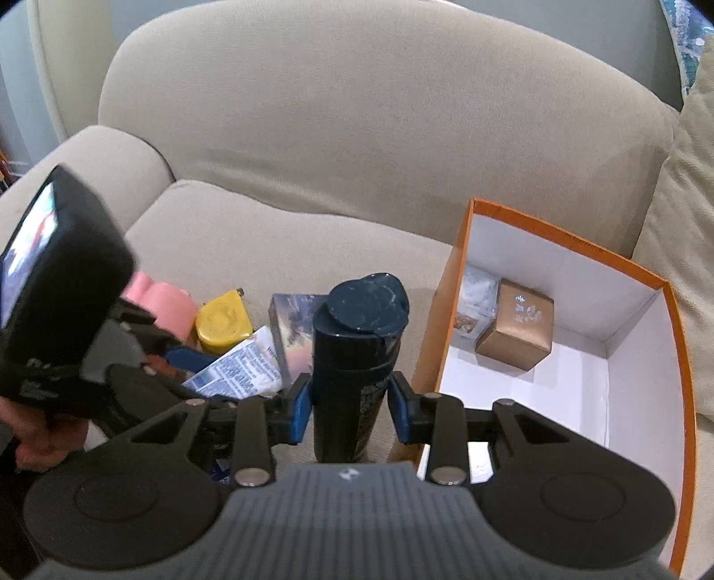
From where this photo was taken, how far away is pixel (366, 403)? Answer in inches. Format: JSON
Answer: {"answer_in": 4.7}
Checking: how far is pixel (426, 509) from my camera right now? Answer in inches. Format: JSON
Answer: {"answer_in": 1.9}
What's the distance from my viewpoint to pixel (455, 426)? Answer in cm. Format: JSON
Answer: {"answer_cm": 7.8}
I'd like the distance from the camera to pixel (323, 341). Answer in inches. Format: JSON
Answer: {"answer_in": 4.1}
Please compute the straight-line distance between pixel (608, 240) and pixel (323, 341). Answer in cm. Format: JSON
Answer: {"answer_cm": 42.9}
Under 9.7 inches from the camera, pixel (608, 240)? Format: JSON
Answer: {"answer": false}
